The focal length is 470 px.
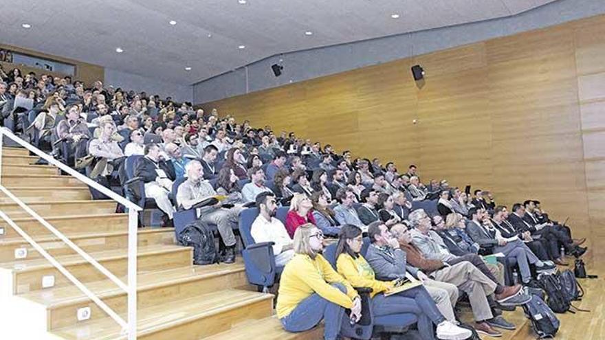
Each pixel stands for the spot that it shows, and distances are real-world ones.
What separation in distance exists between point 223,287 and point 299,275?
76 centimetres

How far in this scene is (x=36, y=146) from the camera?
4.93 metres

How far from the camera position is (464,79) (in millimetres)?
8469

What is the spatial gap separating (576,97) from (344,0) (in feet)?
13.0

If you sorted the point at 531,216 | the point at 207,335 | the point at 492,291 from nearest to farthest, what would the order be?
the point at 207,335, the point at 492,291, the point at 531,216

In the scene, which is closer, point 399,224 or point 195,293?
point 195,293

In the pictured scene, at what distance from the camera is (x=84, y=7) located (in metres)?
7.36

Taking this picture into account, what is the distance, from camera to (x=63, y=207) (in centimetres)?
370

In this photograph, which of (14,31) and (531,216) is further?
(14,31)

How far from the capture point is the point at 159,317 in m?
2.52

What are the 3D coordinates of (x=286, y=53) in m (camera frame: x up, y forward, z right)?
(2.60, 10.48, -0.36)

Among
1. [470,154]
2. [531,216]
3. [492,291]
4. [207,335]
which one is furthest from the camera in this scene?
[470,154]

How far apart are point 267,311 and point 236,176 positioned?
6.65 feet

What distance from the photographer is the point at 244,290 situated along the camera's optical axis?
3301 millimetres

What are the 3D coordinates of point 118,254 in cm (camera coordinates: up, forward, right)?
(-57, 315, -124)

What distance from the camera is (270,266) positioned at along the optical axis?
10.3ft

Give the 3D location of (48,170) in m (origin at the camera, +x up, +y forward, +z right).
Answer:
(0.00, 4.48, -2.43)

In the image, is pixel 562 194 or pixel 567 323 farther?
pixel 562 194

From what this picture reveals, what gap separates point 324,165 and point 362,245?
13.2 feet

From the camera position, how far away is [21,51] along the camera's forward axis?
31.0 feet

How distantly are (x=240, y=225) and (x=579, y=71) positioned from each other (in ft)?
21.4

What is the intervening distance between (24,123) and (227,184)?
2.68m

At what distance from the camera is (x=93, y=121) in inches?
231
